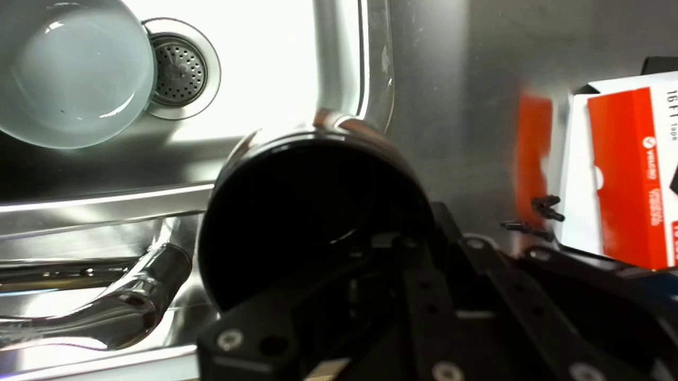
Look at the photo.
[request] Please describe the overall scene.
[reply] The view looks down on a shiny metal sink area, with a pale round bowl beside a drain at the upper left and a curved metal fixture at the lower left. A dark, shiny cylindrical object is in the centre, next to the black parts of a gripper. A red and white package lies on the metal surface at the right.
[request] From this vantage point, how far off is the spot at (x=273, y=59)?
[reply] approx. 0.484m
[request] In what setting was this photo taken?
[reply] At a metal sink.
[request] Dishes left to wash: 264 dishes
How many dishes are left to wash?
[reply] There are 264 dishes left to wash.
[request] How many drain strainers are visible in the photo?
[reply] There is one drain strainer visible.
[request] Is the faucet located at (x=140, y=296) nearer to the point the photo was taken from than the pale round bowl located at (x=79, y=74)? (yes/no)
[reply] yes
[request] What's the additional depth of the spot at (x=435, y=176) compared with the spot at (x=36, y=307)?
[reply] approx. 0.130m
